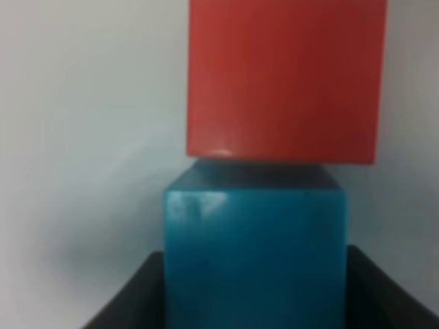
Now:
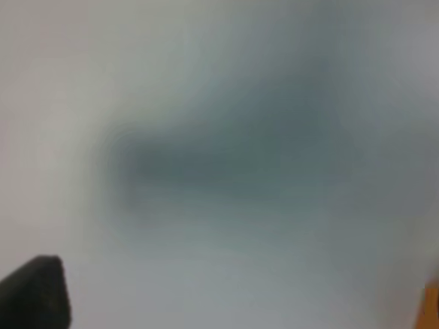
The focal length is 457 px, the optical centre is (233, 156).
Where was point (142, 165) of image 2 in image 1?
out of view
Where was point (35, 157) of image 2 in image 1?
out of view
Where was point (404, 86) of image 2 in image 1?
out of view
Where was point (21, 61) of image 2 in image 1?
out of view
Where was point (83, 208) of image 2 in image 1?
out of view
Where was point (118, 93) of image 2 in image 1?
out of view
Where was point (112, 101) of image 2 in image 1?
out of view
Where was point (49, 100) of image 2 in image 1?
out of view
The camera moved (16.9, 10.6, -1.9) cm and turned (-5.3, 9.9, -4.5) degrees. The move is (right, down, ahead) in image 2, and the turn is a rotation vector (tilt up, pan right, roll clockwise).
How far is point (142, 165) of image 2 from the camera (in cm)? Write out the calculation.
In image 1: out of view, so can't triangulate
Depth by eye ≈ 18.9 cm
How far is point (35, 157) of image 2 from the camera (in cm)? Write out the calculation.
In image 1: out of view, so can't triangulate
Depth by eye ≈ 18.4 cm
